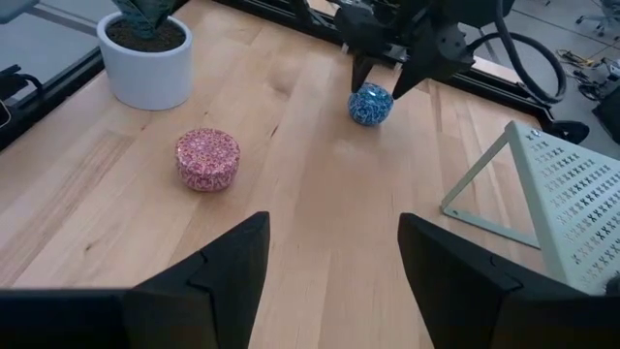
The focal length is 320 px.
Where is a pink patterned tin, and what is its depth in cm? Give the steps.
Position in the image: (207, 148)
Endpoints: (208, 129), (208, 191)
Apparent span = 191 - 129 = 62 px
Actual span ≈ 6.4 cm
Distance = focal length × actual span / apparent span = 320 × 6.4 / 62 = 33.0 cm
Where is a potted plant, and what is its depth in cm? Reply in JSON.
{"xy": [145, 38], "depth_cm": 34.1}
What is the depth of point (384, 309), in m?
0.293
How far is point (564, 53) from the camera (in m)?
3.470
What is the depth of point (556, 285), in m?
0.061
